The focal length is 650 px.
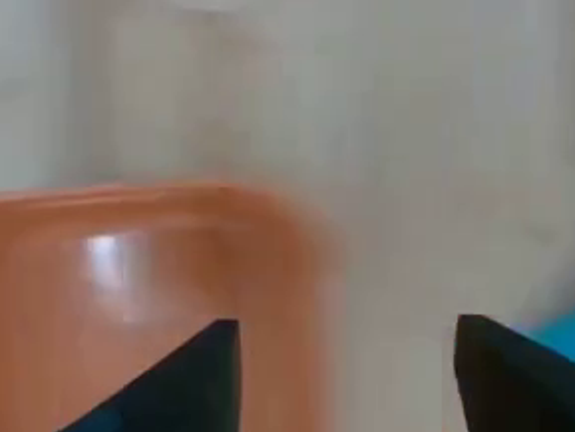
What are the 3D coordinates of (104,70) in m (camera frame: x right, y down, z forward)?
(-0.074, -0.059, 0.263)

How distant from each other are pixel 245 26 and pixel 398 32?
0.064m

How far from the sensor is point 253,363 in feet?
0.881

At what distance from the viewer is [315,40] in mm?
268

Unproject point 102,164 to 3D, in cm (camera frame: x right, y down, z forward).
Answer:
(-7.6, -2.1, 26.4)

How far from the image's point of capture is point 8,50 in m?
0.261

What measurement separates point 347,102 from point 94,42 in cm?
10.6

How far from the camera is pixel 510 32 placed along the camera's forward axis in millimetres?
273

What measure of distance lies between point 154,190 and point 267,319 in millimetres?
71

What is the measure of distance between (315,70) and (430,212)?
7.6 centimetres

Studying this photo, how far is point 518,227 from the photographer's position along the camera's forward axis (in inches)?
10.86

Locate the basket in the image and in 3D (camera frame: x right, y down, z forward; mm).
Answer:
[94,347], at (-79, 54, 263)

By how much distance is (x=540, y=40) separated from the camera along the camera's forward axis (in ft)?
0.898

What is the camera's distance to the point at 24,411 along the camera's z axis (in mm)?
262

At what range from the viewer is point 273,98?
268 millimetres
